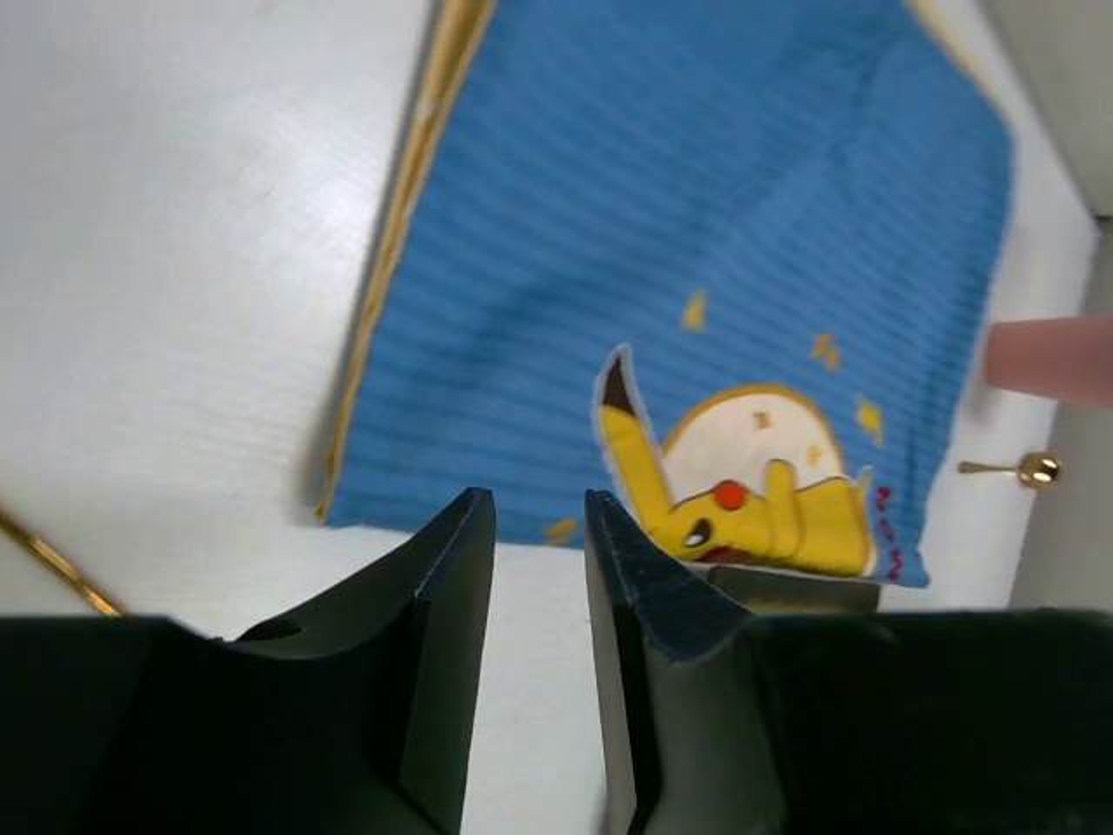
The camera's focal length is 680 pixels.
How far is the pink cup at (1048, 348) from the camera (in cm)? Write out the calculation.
Physical span ≈ 6.5 cm
Edges: (1048, 320), (1048, 397)
Span in pixels = 397 − 320 = 77 px
Distance from the camera = focal length × physical span ÷ span in pixels = 680 × 6.5 ÷ 77 = 57.4 cm
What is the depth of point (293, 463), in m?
0.23
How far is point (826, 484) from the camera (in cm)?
44.9
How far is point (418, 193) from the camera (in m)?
0.24
